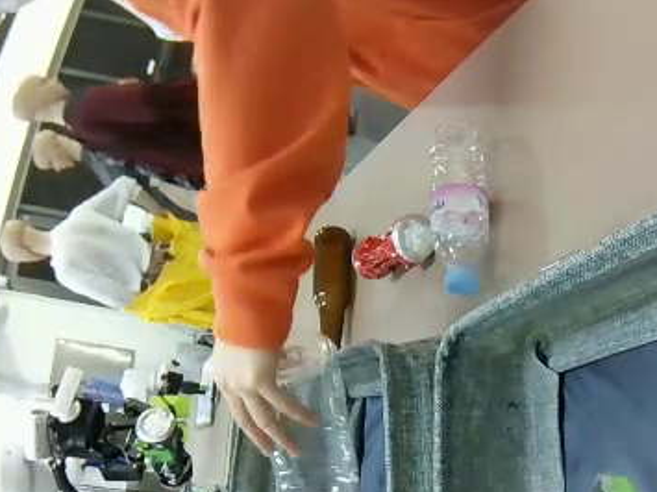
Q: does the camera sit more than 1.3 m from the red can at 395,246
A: No.
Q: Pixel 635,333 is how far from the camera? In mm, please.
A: 384
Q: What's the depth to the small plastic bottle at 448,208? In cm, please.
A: 59.3
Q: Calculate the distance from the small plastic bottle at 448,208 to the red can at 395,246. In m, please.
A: 0.124
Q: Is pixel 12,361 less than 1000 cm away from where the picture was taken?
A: Yes.
